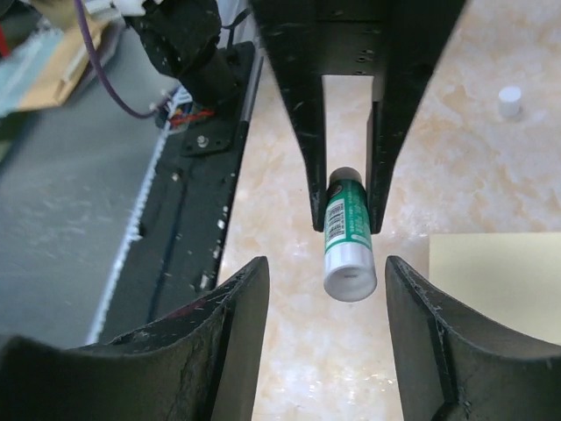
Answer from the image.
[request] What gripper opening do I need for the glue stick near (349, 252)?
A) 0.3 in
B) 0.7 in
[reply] B
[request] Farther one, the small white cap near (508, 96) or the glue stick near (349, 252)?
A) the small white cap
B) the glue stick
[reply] A
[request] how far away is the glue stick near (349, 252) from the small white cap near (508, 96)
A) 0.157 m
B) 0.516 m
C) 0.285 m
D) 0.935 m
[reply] C
